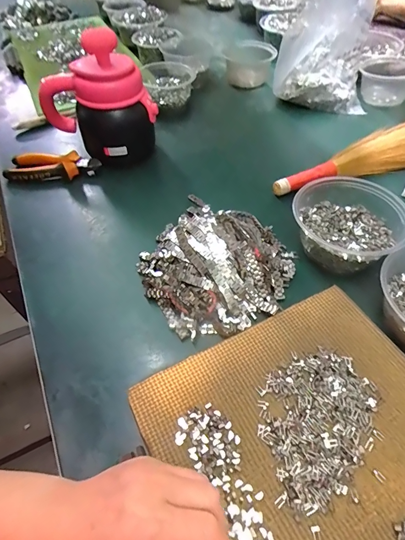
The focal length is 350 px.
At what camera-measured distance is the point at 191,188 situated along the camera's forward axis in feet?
1.780

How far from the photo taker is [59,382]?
343mm

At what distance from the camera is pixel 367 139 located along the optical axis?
544 millimetres

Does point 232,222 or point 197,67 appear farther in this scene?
point 197,67

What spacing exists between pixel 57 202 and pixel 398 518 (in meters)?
0.529

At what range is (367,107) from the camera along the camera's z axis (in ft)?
2.206

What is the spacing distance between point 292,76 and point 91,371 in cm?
63.4

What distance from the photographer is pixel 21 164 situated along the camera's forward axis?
0.565 metres

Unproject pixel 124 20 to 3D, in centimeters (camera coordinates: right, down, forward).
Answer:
(-18.0, -57.8, 80.2)

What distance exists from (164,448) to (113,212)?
0.335 meters

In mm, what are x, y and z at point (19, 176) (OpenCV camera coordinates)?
(-282, -144, 530)

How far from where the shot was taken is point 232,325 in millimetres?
379

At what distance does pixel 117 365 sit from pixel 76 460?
0.298 ft

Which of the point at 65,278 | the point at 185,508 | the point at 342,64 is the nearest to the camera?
the point at 185,508

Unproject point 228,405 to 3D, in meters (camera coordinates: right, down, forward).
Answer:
(0.025, 0.126, 0.322)

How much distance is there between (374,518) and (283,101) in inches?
26.68

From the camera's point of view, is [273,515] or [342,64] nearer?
[273,515]

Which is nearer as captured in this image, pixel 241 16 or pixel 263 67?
pixel 263 67

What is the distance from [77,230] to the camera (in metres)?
0.469

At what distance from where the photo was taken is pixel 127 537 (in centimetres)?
20.6

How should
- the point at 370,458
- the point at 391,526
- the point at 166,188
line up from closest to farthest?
the point at 391,526, the point at 370,458, the point at 166,188

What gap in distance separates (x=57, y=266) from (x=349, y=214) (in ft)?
1.262

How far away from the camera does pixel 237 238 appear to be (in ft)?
1.348
